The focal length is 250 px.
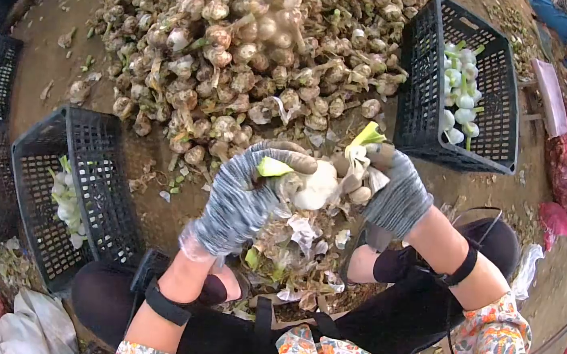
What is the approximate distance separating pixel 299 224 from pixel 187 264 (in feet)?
1.247

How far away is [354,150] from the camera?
24.7 centimetres

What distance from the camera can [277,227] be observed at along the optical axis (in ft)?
1.906

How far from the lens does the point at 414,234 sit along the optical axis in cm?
26.0

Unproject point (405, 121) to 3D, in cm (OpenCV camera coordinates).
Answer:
(33.3, -15.9, 61.1)

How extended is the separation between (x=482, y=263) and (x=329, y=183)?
9.34 inches

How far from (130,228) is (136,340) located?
449 millimetres

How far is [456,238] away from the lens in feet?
0.781

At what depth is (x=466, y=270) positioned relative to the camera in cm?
23.0

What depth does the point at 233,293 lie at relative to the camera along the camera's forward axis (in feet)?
1.760

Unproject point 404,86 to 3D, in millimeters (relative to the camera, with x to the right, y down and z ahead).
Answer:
(349, -272, 628)

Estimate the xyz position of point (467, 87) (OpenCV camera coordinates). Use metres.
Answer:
(0.541, -0.282, 0.550)

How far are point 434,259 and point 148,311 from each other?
13.53 inches

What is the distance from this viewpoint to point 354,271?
56.3 cm

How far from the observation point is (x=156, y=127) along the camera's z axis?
62.8cm

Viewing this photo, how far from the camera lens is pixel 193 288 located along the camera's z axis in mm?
242
